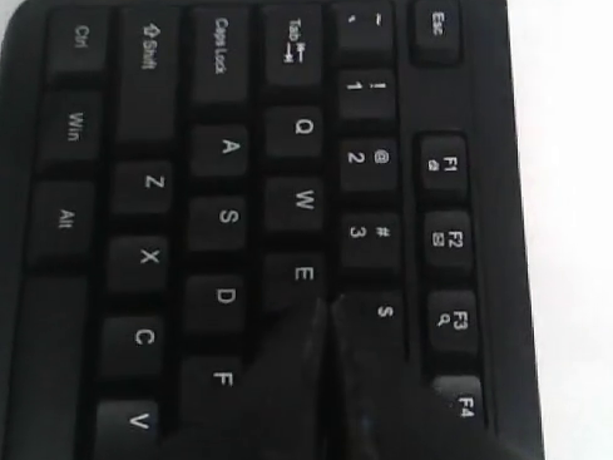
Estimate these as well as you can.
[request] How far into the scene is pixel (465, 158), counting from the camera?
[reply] 15.0 centimeters
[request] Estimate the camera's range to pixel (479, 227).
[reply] 14.9 centimeters
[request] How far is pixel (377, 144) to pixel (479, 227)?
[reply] 3.2 centimeters
